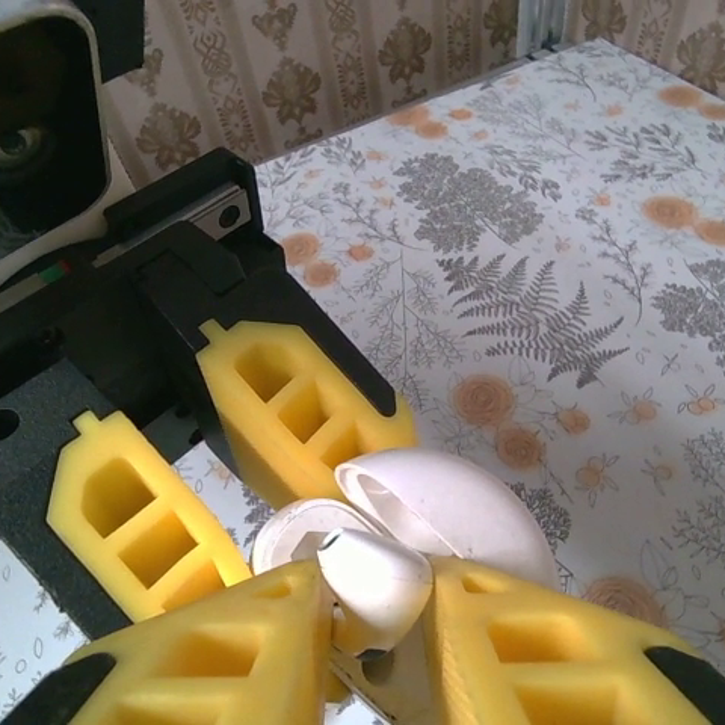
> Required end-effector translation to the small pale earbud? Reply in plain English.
To land the fingertips on the small pale earbud, translate the gripper 0.0 cm to the right, 1.4 cm up and 1.2 cm back.
